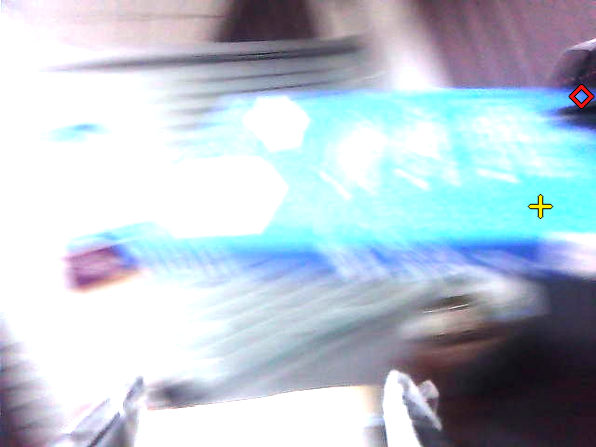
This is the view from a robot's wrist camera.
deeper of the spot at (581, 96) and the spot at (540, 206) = The spot at (581, 96).
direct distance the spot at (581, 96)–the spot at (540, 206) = 120mm.
